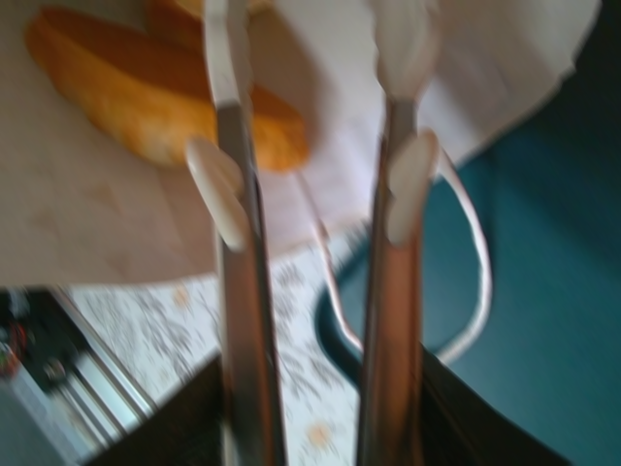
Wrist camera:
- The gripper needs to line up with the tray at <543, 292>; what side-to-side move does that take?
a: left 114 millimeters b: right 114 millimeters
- b
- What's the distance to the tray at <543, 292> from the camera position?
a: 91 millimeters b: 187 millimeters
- b
